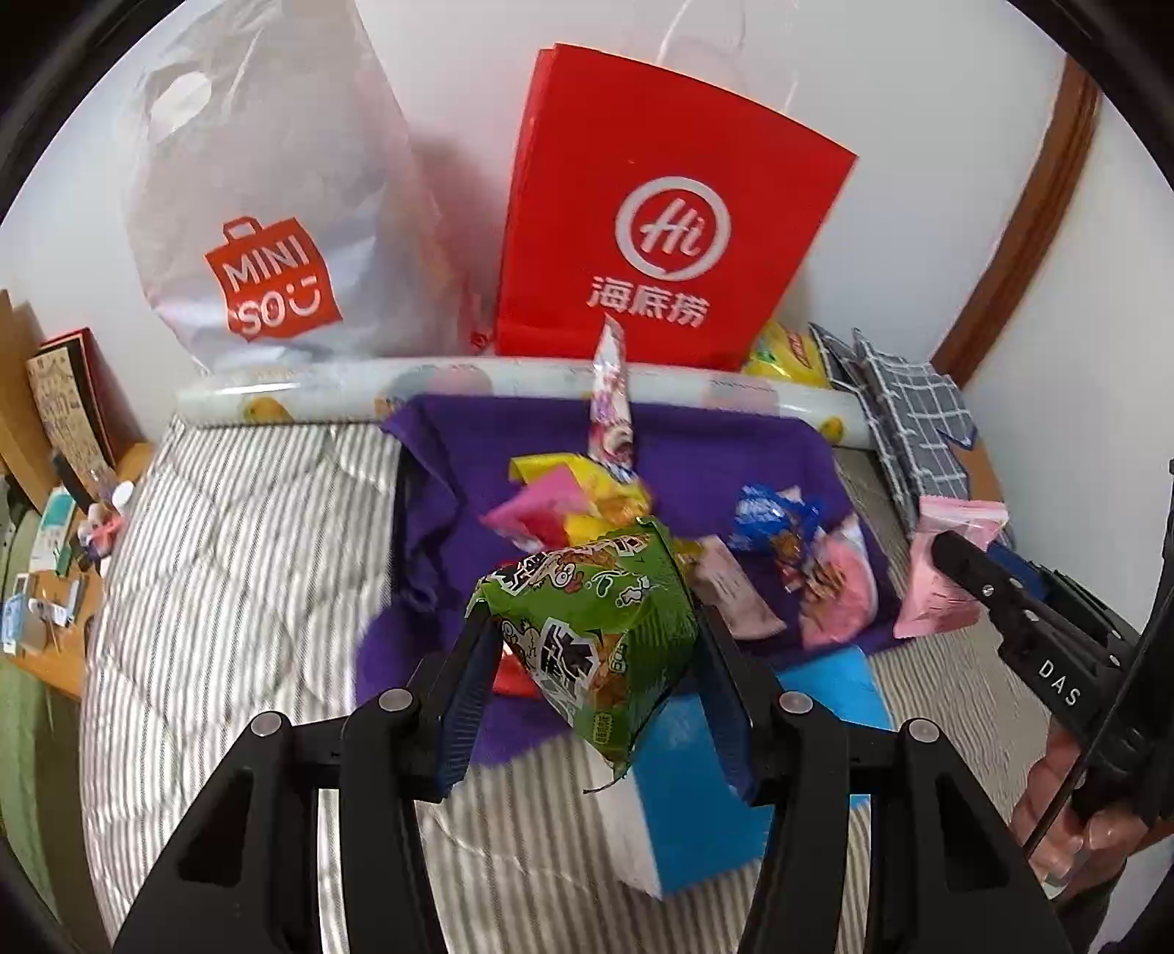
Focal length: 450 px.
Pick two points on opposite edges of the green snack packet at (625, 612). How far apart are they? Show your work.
True size: about 4.7 cm
Endpoints: (539, 687), (677, 569)
Apparent size = sqrt((677 - 539)^2 + (687 - 569)^2) = 182 px
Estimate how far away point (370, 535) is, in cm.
25.3
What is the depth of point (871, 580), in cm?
24.4
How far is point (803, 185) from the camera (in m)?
0.246
